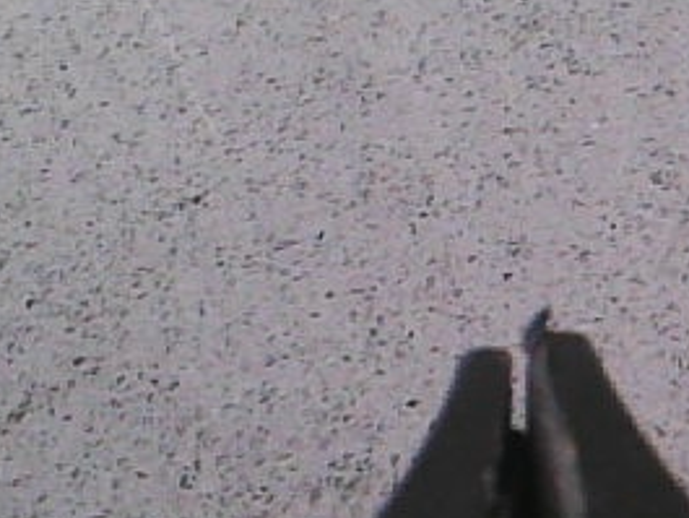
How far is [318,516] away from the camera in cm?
28.0

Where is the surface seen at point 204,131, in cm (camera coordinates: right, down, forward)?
(-3.8, -3.5, 35.4)

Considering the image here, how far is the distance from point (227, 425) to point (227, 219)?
5.9 centimetres

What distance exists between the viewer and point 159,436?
301mm

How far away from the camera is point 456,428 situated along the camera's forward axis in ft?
0.32

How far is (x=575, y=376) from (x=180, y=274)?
0.23m

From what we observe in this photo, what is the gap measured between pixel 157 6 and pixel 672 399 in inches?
7.96

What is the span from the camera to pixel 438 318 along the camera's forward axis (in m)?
0.30

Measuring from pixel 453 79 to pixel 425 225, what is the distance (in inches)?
1.92

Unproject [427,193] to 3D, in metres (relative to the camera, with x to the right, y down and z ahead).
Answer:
(0.021, -0.016, 0.323)

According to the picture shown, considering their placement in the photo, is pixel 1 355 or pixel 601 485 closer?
pixel 601 485

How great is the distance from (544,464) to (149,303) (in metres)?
0.24

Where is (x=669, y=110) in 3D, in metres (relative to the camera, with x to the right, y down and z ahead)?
(0.083, -0.037, 0.319)

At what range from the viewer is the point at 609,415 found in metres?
0.10

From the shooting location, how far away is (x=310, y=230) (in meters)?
0.33

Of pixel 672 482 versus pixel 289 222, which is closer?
pixel 672 482

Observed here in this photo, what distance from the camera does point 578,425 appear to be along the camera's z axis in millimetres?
97

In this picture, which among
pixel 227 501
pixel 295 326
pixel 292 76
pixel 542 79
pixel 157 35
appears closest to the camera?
pixel 227 501

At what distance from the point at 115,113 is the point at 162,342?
8.1cm

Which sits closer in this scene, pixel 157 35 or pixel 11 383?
pixel 11 383

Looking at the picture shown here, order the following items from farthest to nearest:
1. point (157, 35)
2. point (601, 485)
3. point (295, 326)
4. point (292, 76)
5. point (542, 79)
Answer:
point (157, 35)
point (292, 76)
point (542, 79)
point (295, 326)
point (601, 485)

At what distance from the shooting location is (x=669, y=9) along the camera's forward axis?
0.34m

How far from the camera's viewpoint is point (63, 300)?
0.33 metres
